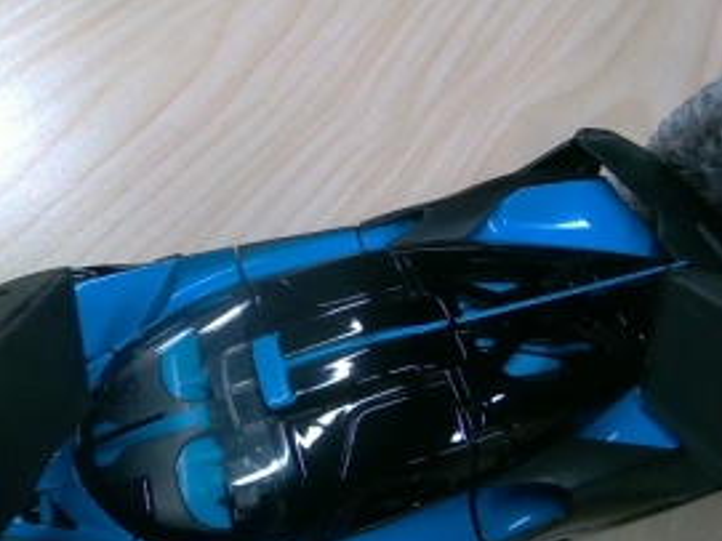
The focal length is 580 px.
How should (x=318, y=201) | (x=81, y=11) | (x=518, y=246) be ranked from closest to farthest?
(x=518, y=246) → (x=318, y=201) → (x=81, y=11)

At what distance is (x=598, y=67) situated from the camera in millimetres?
193

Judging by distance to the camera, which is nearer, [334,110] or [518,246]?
[518,246]

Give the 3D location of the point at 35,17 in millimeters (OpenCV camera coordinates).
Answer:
(-109, -85, 182)

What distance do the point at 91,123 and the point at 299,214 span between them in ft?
0.22

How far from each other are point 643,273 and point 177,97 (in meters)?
0.13

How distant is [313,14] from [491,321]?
0.470ft

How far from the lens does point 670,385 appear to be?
0.08 metres

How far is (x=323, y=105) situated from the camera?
0.17m

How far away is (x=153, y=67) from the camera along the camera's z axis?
0.17m

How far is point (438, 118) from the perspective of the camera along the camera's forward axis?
0.563 feet

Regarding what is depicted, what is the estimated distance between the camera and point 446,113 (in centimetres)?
17.4

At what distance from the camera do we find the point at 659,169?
0.12m

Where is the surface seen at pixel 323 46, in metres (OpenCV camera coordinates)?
(-0.012, -0.073, 0.186)

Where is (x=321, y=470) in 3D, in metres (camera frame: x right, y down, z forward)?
(-0.006, 0.029, 0.084)

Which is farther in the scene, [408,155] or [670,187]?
[408,155]

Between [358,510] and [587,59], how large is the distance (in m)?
0.17

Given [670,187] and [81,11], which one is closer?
[670,187]

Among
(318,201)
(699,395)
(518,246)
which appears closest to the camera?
(699,395)

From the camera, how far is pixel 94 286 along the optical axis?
0.10 metres

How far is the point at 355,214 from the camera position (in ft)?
0.49

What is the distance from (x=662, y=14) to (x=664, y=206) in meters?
0.14
